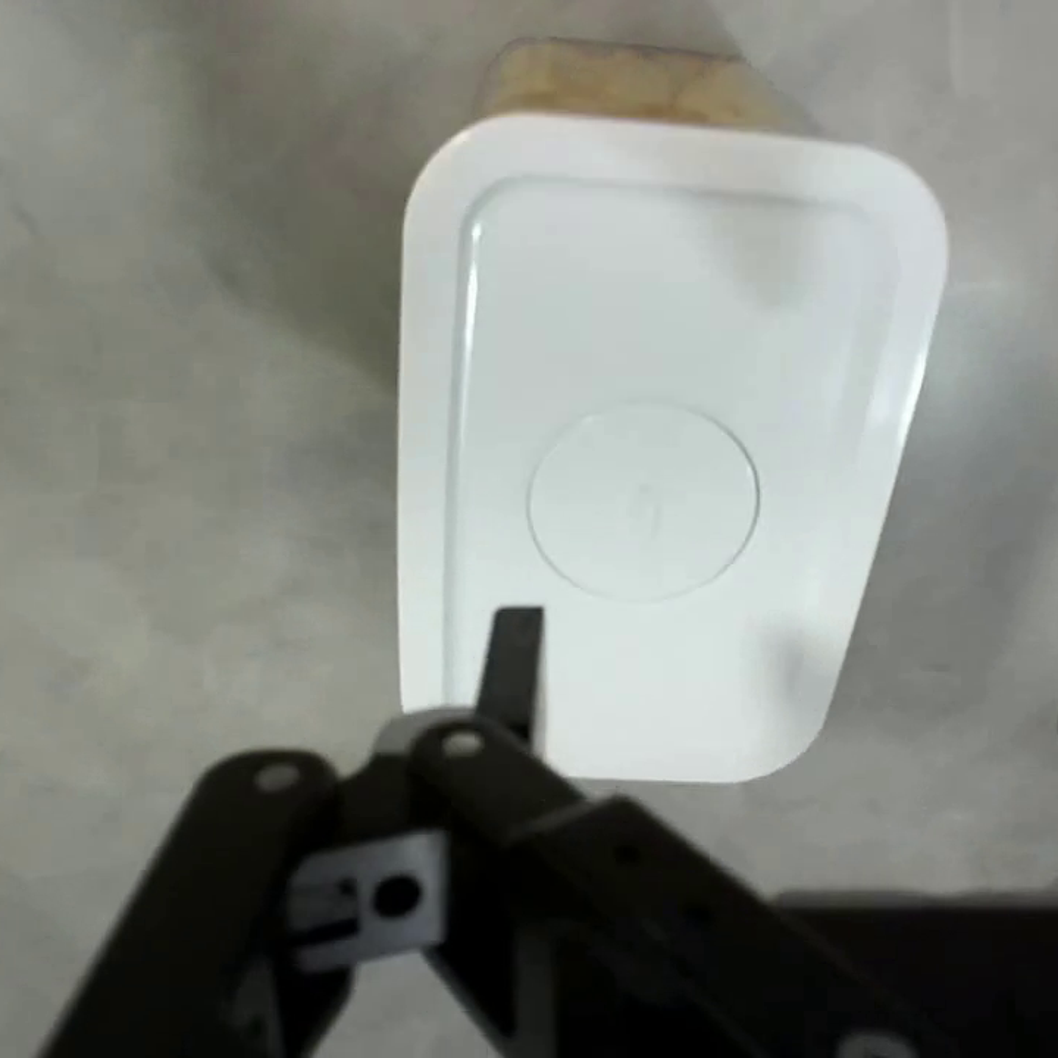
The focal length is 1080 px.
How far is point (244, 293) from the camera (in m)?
0.369
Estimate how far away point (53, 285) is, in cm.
36.5
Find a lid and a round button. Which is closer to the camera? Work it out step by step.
Lid: at (670, 284), depth: about 20.5 cm
Round button: at (645, 487), depth: about 22.8 cm
Compare the depths: 20.5 < 22.8
Closer to the camera: lid
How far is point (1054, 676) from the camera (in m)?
0.482
